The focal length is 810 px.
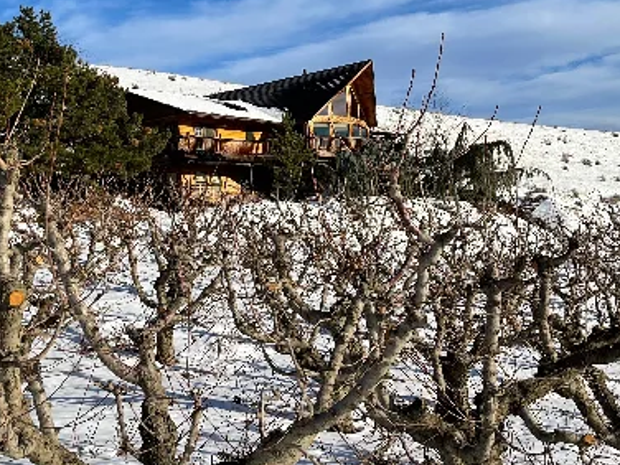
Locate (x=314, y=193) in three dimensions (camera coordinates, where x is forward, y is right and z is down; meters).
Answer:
(32.63, 0.17, -1.60)

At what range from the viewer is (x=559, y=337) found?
1161cm

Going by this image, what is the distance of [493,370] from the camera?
6.89m

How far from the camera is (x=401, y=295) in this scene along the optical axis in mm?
5976

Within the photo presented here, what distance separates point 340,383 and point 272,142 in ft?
88.8

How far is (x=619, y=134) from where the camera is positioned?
7092 cm

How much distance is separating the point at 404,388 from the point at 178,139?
2021 centimetres

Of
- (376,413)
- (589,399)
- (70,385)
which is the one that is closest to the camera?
(376,413)

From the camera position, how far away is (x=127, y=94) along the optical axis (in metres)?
33.8

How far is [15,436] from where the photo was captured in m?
4.49

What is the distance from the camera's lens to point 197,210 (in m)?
21.3

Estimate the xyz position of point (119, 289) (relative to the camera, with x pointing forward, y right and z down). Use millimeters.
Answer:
(20159, -4647, 1347)

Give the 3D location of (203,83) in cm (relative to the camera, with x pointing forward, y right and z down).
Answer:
(7039, -932, -1313)

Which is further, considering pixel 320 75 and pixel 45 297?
pixel 320 75

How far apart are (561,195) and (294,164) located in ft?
60.6

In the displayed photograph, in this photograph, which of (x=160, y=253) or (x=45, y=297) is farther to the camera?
(x=160, y=253)

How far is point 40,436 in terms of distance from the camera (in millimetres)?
4624

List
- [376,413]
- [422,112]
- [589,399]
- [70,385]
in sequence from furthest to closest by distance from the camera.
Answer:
[70,385], [589,399], [376,413], [422,112]

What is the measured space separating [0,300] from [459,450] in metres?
4.02

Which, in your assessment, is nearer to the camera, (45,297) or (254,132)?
(45,297)

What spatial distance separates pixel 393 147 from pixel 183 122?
1178 inches

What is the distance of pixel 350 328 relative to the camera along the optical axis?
564 cm

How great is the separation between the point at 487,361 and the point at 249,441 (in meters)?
5.08
